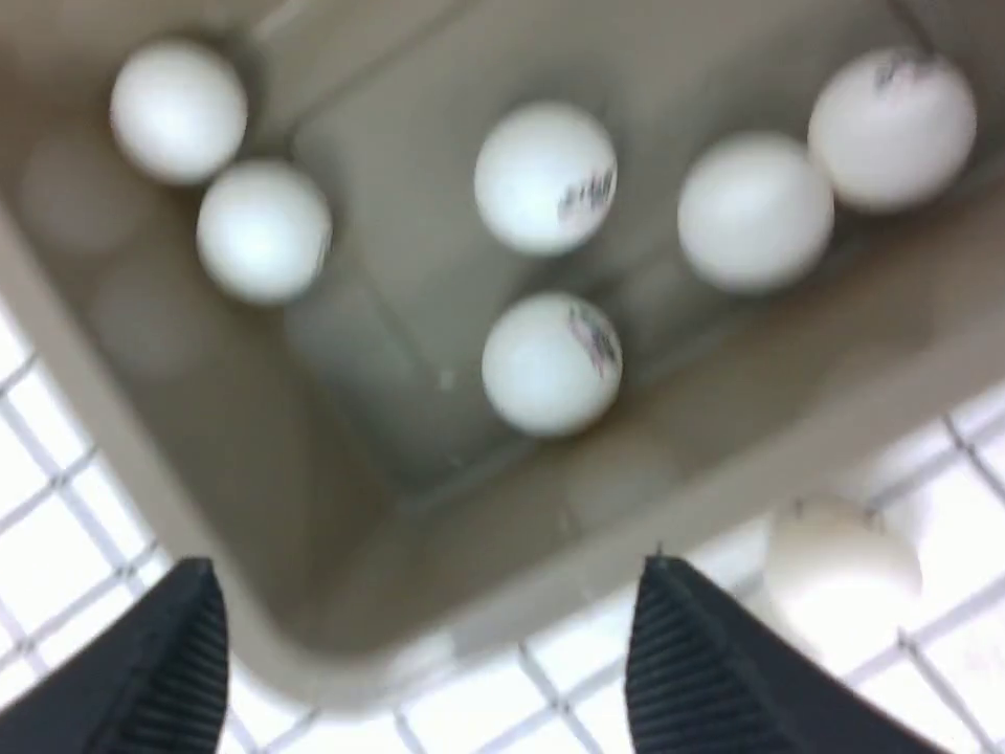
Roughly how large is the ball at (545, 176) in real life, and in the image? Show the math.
True size ≈ 4.1 cm
Edge pixels: (545, 103), (545, 256)
Size in the image = 256 - 103 = 153 px
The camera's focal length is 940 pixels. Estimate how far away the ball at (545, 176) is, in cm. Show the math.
Distance from the camera = focal length * true size / size in the image = 940 * 4.1 / 153 = 25.2 cm
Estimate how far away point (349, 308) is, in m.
0.290
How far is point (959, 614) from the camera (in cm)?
26.6
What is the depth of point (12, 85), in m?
0.245
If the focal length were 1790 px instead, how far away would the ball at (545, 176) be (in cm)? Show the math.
Distance from the camera = focal length * true size / size in the image = 1790 * 4.1 / 153 = 48.0 cm
